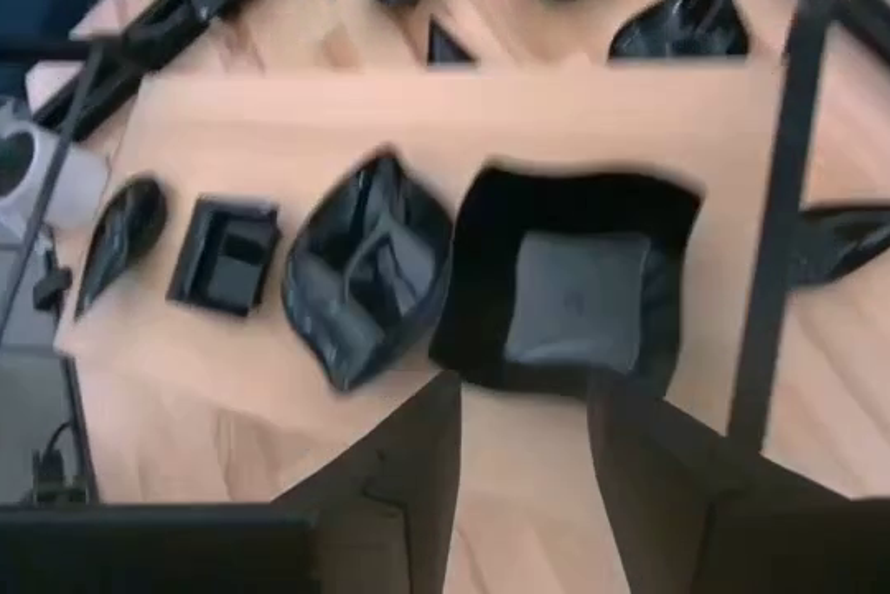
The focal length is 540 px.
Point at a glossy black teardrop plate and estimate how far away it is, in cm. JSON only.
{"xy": [684, 27], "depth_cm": 36.1}
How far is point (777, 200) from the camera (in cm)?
17.0
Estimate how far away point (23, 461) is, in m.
0.549
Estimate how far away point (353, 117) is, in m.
0.288
